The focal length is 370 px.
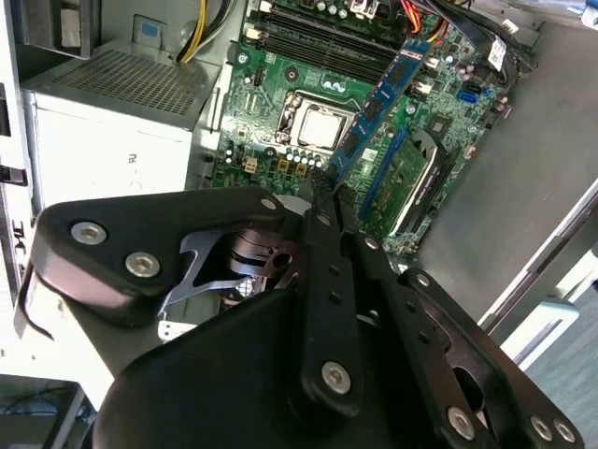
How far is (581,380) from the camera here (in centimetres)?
203.2

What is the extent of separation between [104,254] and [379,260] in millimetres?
78

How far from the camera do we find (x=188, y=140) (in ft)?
0.647

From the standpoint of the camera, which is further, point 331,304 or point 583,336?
point 583,336

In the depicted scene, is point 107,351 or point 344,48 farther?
point 344,48

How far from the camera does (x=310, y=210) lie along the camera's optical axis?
0.424ft

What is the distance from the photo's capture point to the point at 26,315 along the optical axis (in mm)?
80

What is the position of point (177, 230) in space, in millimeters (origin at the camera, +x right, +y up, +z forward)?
(-28, -2, 86)

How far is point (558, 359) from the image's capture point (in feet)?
6.325

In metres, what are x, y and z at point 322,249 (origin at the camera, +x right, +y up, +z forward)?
(0.007, -0.007, 0.103)

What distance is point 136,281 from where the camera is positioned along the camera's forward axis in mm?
69

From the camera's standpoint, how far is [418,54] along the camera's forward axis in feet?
0.472

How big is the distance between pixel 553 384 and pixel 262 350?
257.3 cm

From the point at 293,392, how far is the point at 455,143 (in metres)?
0.351

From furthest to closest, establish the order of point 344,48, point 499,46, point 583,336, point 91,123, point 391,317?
point 583,336, point 344,48, point 499,46, point 91,123, point 391,317

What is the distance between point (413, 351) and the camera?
3.02 inches

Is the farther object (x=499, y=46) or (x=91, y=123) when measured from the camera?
(x=499, y=46)

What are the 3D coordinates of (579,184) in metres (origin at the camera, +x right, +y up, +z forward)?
(0.192, 0.026, 0.250)

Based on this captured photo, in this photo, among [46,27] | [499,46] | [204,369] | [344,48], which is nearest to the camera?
[204,369]

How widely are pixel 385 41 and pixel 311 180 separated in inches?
7.94

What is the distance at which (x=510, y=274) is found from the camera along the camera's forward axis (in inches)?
11.54

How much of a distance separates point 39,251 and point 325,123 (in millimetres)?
292

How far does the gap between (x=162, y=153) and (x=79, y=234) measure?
13.8cm
